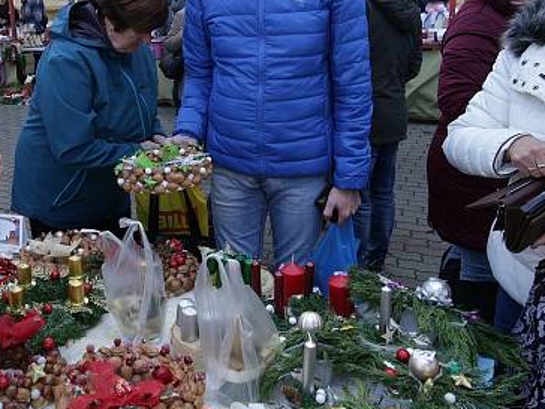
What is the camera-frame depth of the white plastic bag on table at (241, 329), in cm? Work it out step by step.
Edge pixels: (226, 253), (242, 403)
Real size across the line of sight ~ 35.4 cm
Size in pixels = sqrt((242 - 226)**2 + (403 - 253)**2) = 151 px
Focal length ~ 620 px
Depth = focal length * real size / size in pixels = 620 * 35.4 / 151 = 145.4 cm
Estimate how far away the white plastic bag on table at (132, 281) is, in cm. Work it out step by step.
Edge pixels: (128, 219), (137, 343)
Real size across the line of sight ~ 35.7 cm
Size in pixels = sqrt((137 - 128)**2 + (343 - 219)**2) = 124 px
Depth = focal length * real size / size in pixels = 620 * 35.7 / 124 = 178.5 cm
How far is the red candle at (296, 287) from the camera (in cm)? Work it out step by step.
Edge pixels: (286, 264), (286, 307)
Real size across the line of sight ~ 11.9 cm
Size in pixels = 307 - 264 = 43 px
Depth = focal length * real size / size in pixels = 620 * 11.9 / 43 = 171.6 cm
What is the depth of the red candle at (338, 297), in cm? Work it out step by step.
Edge pixels: (338, 272), (341, 316)
Real size across the line of sight ~ 11.7 cm
Size in pixels = sqrt((341 - 338)**2 + (316 - 272)**2) = 44 px
Depth = focal length * real size / size in pixels = 620 * 11.7 / 44 = 164.9 cm
